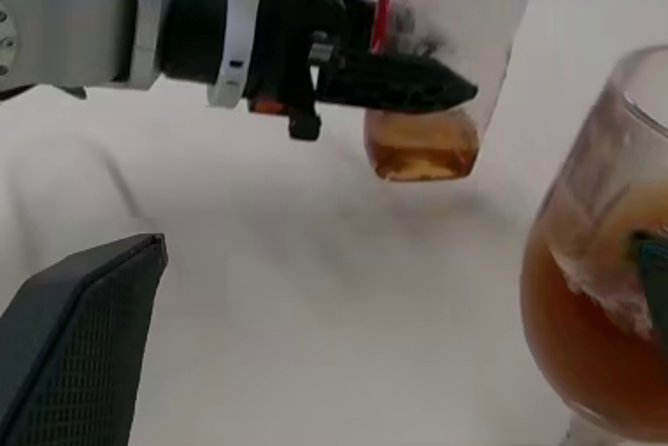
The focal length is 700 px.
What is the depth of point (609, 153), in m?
0.152
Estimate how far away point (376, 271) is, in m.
0.345
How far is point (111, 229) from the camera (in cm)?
35.8
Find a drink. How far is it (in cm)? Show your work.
Location: (430, 146)
Endpoints: (367, 146), (477, 144)
Apparent span = √((477 − 367)² + (146 − 144)²) = 110 px
Actual span ≈ 5.9 cm
Depth = focal length × actual span ÷ apparent span = 700 × 5.9 ÷ 110 = 37.5 cm
